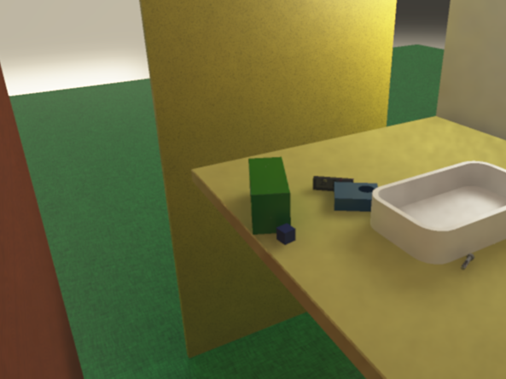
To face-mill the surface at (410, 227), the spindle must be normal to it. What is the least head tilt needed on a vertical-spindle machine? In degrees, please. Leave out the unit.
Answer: 89
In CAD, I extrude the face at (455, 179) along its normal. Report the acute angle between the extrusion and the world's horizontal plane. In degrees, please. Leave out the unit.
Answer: 0
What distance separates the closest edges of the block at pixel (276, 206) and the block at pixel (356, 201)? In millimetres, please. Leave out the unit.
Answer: 83
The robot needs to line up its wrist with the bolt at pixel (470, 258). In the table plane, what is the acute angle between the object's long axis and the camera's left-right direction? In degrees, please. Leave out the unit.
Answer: 49
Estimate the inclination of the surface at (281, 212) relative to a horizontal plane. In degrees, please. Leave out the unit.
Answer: 90
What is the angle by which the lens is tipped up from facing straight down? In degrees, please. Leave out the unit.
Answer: 64
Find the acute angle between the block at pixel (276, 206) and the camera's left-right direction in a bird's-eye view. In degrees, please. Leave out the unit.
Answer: 88
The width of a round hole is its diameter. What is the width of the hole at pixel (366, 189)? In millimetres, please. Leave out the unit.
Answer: 29
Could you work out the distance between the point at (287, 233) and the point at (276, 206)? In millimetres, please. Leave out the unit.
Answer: 47
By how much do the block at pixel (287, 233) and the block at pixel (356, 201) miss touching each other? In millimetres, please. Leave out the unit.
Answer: 114
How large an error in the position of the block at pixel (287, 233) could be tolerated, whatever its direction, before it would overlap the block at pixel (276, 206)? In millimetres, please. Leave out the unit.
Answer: 6
